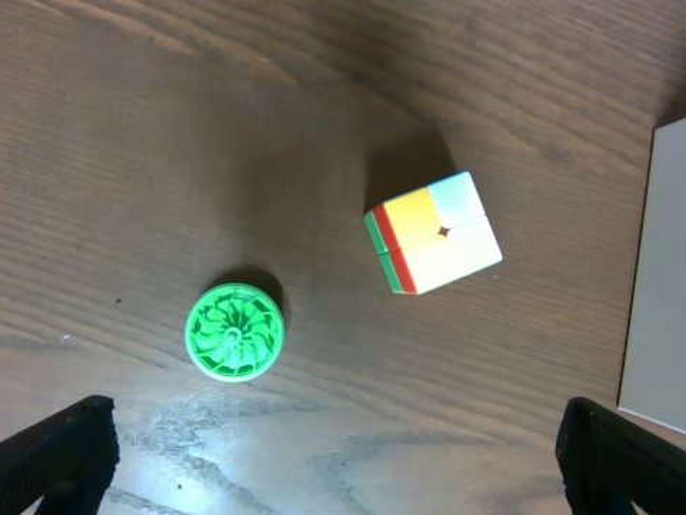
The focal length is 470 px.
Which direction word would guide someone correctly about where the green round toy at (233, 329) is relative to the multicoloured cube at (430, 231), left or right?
left
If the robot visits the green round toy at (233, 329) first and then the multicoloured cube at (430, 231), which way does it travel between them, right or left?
right
